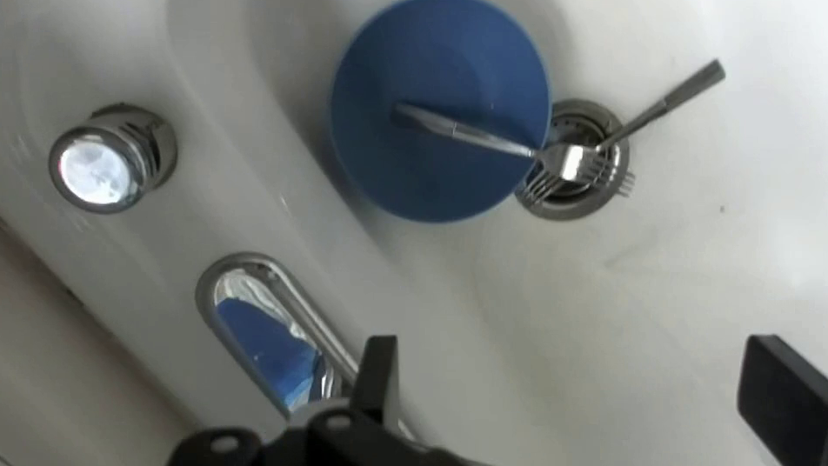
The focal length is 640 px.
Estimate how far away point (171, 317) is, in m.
0.375
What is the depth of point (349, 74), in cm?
48.0
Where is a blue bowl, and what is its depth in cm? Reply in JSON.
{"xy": [441, 54], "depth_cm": 52.2}
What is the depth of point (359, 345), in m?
0.413
